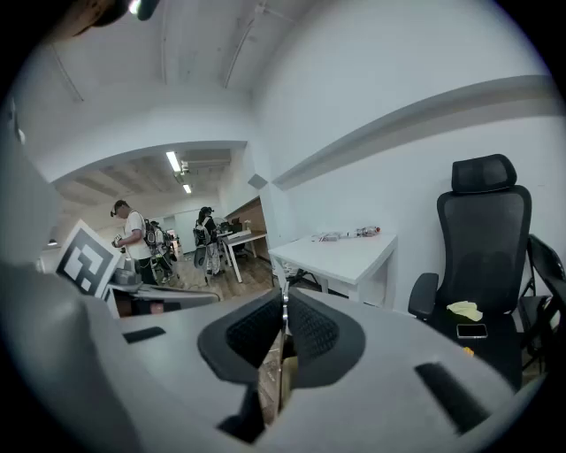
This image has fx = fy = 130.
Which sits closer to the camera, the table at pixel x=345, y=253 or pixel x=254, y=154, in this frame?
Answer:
the table at pixel x=345, y=253
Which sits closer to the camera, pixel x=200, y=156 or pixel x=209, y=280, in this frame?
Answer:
pixel x=209, y=280
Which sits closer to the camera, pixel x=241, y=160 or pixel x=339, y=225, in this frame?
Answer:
pixel x=339, y=225
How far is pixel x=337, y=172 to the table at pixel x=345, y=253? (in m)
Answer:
0.71 meters
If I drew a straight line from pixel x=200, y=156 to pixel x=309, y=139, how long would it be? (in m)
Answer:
3.57 meters
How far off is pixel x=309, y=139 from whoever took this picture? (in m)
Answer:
1.02 meters
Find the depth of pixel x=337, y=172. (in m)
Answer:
1.06 meters
